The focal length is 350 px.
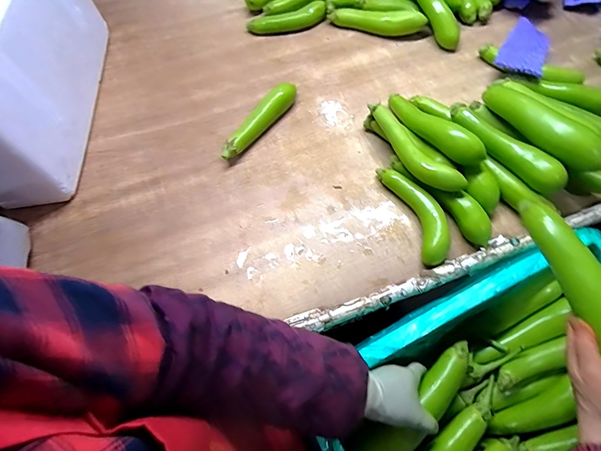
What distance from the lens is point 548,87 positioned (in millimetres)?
666

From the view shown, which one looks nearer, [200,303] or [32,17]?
[200,303]

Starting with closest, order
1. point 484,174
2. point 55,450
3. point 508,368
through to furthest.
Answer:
point 55,450 → point 508,368 → point 484,174

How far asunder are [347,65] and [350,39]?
9.9 centimetres

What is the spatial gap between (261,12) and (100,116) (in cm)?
46.4

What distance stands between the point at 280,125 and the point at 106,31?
58.0 centimetres

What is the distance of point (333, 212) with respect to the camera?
640mm

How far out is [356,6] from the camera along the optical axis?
83.7 centimetres

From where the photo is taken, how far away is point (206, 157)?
28.11 inches

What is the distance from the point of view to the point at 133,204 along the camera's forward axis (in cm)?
68.1

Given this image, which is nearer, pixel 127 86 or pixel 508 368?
pixel 508 368

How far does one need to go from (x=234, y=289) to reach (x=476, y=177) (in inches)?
17.88

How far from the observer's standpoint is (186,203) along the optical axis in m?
0.673

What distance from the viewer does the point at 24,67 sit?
24.65 inches

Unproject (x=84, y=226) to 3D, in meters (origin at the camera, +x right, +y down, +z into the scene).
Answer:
(-0.401, 0.002, 0.672)

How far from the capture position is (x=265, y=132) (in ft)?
2.387

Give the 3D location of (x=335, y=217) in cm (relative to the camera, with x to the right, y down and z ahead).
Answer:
(6.5, -1.5, 63.5)

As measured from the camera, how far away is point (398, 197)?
0.640 m

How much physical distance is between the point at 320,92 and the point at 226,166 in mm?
275

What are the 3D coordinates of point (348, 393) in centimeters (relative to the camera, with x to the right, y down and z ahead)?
(5.2, 18.2, 37.3)

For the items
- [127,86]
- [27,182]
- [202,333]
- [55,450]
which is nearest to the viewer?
[55,450]

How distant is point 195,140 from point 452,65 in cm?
61.1

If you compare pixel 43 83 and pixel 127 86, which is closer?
pixel 43 83
